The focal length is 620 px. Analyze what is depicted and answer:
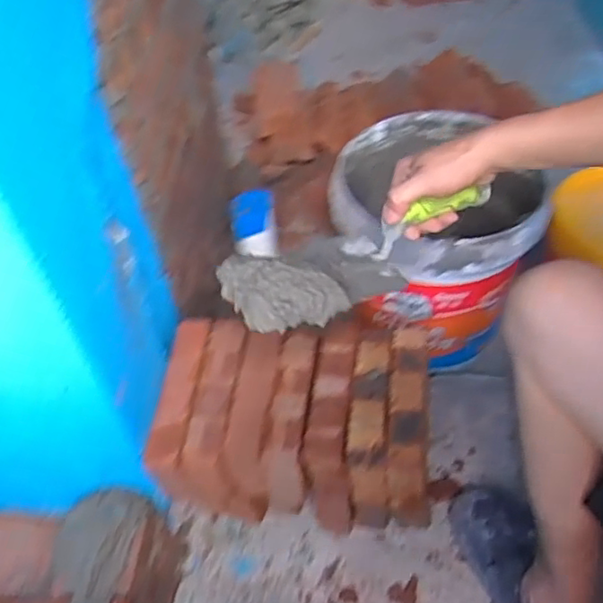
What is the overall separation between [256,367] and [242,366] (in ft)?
0.063

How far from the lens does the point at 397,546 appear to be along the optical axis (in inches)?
34.12

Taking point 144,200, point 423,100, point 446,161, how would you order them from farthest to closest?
point 423,100 > point 144,200 > point 446,161

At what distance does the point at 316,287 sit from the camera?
60.7 centimetres

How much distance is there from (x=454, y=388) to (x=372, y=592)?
37.2 cm

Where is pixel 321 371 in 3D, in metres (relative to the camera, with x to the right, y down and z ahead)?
(0.027, 0.094, 0.826)

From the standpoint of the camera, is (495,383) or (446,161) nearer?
(446,161)

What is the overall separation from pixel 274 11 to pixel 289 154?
62.9 centimetres

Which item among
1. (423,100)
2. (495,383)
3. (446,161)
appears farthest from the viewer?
(423,100)

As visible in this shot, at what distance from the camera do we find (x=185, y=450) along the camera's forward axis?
753mm

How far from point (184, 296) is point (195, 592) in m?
0.452

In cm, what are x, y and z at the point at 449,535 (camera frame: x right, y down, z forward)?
(20.6, 32.6, 86.5)

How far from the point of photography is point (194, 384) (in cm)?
84.0

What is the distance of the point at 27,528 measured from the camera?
86.3 cm

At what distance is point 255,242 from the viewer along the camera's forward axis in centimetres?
119.1

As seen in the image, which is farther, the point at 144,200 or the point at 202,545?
the point at 202,545

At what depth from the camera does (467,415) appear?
102.2 centimetres

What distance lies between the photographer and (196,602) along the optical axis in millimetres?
843

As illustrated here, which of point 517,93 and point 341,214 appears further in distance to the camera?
point 517,93

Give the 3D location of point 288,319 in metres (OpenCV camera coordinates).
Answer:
(-0.012, 0.017, 0.587)

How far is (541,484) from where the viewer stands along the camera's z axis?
64.7cm

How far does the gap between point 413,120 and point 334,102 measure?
2.078 ft

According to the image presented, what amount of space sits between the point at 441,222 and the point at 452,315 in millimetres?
324
